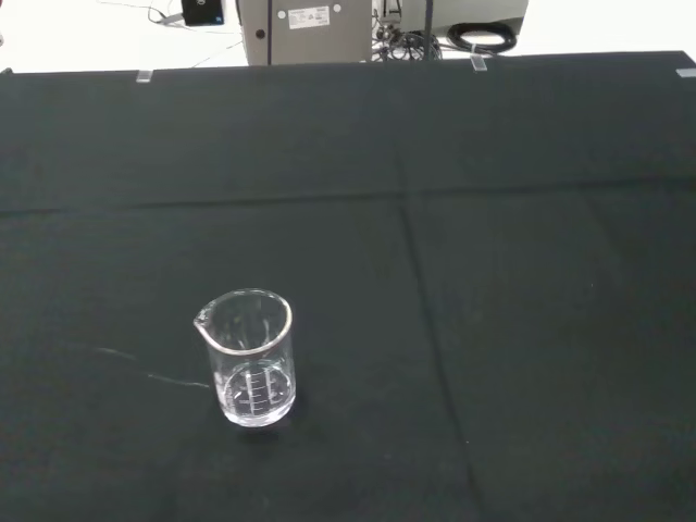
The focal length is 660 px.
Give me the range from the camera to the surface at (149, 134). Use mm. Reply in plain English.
It's roughly 868 mm from the lens.
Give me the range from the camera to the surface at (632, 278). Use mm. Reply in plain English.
It's roughly 666 mm from the lens.
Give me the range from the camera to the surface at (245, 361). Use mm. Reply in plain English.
It's roughly 492 mm from the lens.
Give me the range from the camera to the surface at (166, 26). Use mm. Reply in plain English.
It's roughly 3013 mm from the lens.
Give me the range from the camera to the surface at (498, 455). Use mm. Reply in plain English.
It's roughly 521 mm from the lens.
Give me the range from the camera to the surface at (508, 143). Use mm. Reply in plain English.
It's roughly 848 mm from the lens.
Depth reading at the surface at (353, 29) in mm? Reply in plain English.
Approximately 2354 mm.
